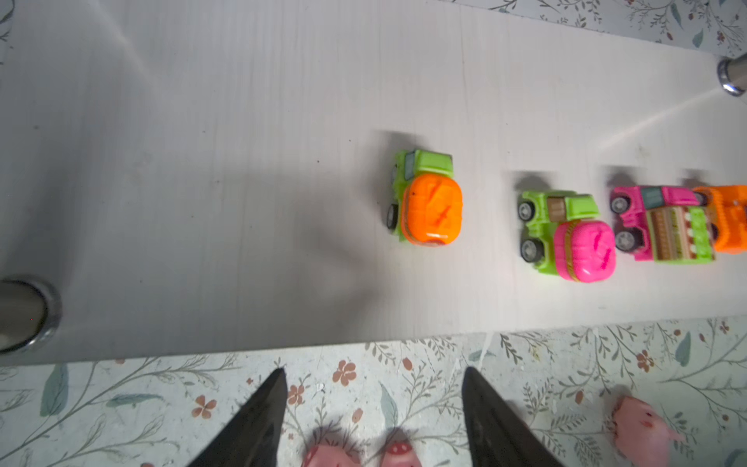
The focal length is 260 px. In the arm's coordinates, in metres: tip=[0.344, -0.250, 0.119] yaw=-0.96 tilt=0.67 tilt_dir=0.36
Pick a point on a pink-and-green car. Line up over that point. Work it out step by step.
Pink-and-green car: at (569, 245)
Where the gripper would land: (356, 356)
Error right in the image ≈ 0.102 m
Error up in the image ≈ 0.051 m
Image right, in the arm's axes = (cos(yaw), sin(yaw)) = (cos(-0.96), sin(-0.96)) = (0.574, -0.819)
Image up, in the arm's axes = (-sin(yaw), cos(yaw)) = (0.819, 0.574)
Move = error right × image right + error up × image up = 0.102 × (0.574, -0.819) + 0.051 × (0.819, 0.574) = (0.100, -0.054) m
Goal = tip + move = (0.344, -0.250) + (0.100, -0.054) = (0.444, -0.304) m
Distance to move = √(0.100² + (-0.054)²) = 0.114 m
Already lined up (within 0.02 m)? 0.114 ≥ 0.02, so no
